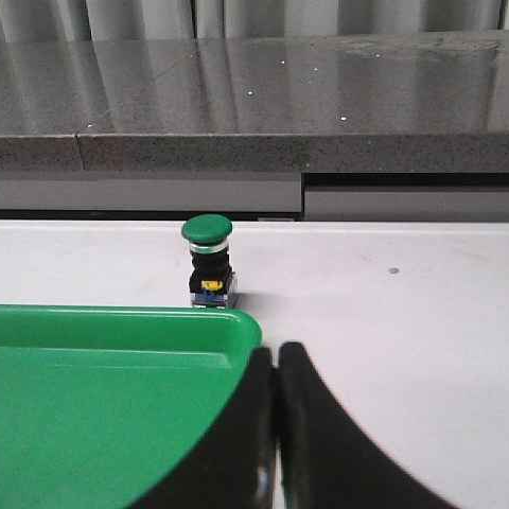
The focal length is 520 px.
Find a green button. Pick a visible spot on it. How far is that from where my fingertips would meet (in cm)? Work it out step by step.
Where the fingertips would meet: pixel (285, 385), depth ~ 11.7 cm
Green button: pixel (208, 228), depth ~ 38.4 cm
Ahead = object depth - fingertip depth = 38.4 - 11.7 = 26.7 cm
Right of the fingertips ~ -5.0 cm
Down from the fingertips ~ -4.2 cm
Distance = sqrt(ahead**2 + right**2 + down**2) = sqrt(26.7**2 + (-5.0)**2 + (-4.2)**2) = 27.5 cm
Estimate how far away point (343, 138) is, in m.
0.494
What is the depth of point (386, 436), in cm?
31.1
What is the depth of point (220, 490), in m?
0.064
